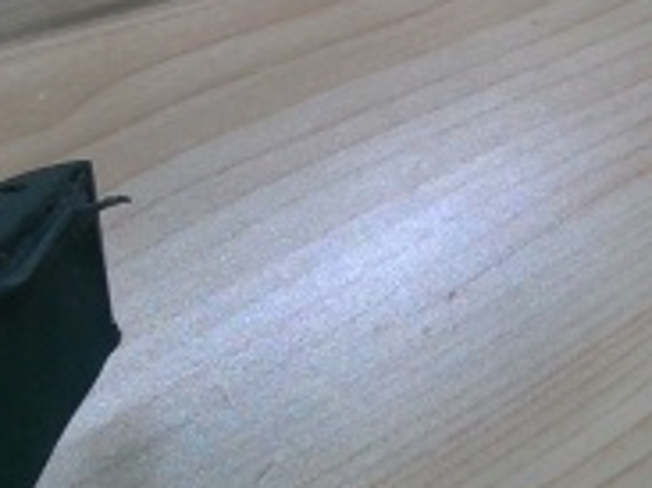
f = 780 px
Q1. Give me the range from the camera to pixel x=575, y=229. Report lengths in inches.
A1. About 6.6 in

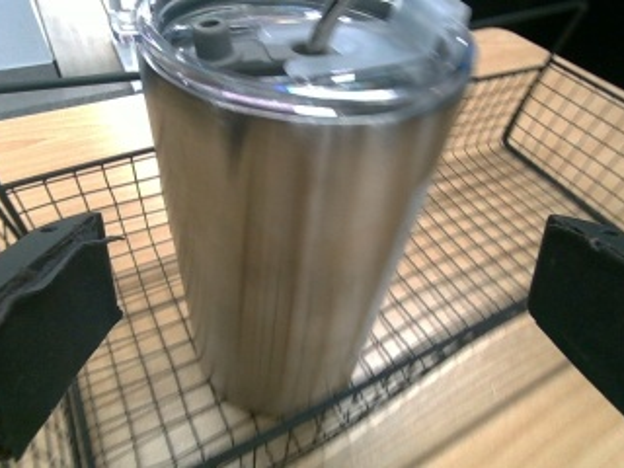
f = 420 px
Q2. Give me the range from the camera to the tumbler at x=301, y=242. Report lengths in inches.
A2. About 4.3 in

